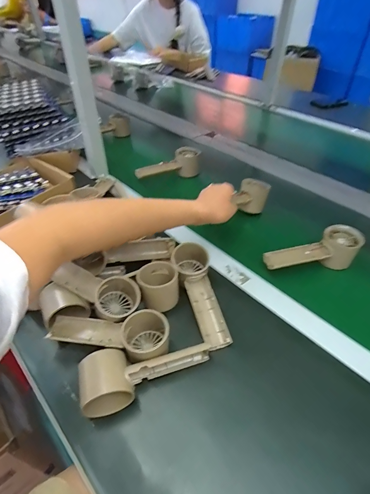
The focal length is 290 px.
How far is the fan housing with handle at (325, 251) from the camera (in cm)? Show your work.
Endpoints: (263, 254), (357, 254)
Actual span ≈ 15.9 cm
Span in the image = 357 − 263 = 94 px
Distance from the camera = focal length × actual span / span in the image = 290 × 15.9 / 94 = 49.1 cm
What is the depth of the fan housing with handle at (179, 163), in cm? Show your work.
Endpoints: (135, 170), (199, 168)
Actual span ≈ 15.6 cm
Span in the image = √((199 − 135)² + (170 − 168)²) = 64 px
Distance from the camera = focal length × actual span / span in the image = 290 × 15.6 / 64 = 70.7 cm
